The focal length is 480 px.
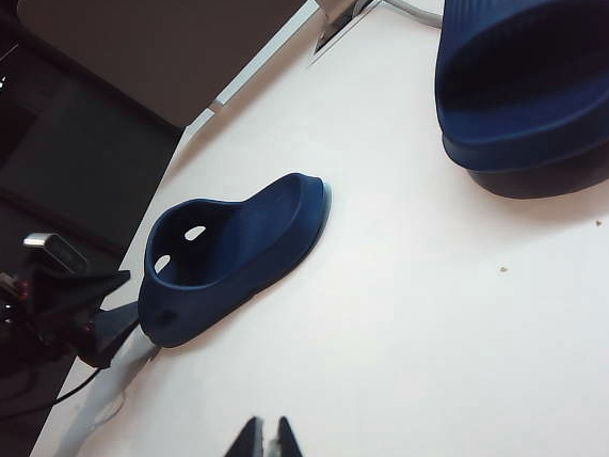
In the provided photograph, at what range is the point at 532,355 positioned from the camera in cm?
18.1

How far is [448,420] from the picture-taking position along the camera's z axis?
0.195 metres

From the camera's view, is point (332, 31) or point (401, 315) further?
point (332, 31)

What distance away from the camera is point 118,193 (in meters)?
3.367

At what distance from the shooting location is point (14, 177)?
2998mm

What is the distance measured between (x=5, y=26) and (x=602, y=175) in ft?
12.721

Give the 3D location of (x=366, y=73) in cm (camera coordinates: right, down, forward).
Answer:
(5.7, -14.3, 45.0)

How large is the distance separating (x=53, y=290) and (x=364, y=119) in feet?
1.038

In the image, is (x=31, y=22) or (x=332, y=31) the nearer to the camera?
(x=332, y=31)

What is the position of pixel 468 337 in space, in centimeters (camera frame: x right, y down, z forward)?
(7.1, 4.7, 20.8)

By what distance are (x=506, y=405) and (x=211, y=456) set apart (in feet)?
0.698

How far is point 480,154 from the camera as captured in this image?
0.702ft

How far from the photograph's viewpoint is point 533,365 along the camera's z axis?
0.179 m

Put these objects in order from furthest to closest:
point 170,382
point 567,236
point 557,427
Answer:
point 170,382 > point 567,236 > point 557,427

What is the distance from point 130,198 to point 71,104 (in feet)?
2.432

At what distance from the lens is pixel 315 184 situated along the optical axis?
0.374 meters

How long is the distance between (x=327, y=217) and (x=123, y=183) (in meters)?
3.314

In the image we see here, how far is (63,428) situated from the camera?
633 mm

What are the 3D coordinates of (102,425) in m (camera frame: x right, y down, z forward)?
(-0.214, 0.209, 0.519)

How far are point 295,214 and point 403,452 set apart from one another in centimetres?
18.6

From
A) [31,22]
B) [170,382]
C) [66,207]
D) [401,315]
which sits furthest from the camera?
[66,207]

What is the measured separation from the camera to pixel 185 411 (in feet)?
1.262

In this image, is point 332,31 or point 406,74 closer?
point 406,74
